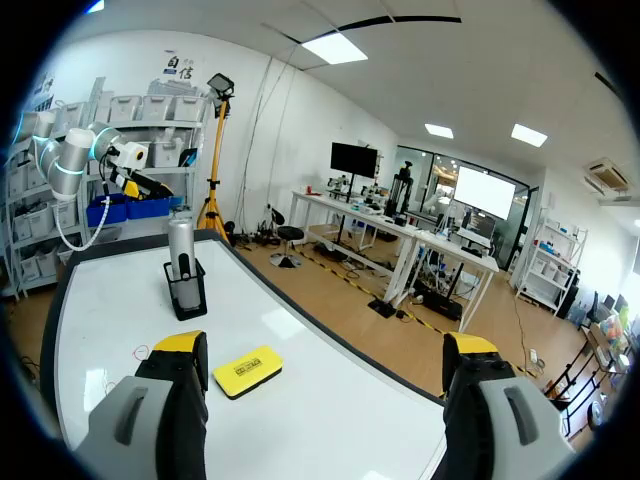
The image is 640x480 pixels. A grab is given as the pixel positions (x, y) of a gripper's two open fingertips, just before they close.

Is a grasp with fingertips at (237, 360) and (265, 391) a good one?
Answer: Yes

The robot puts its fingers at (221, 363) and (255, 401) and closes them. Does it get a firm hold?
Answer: Yes

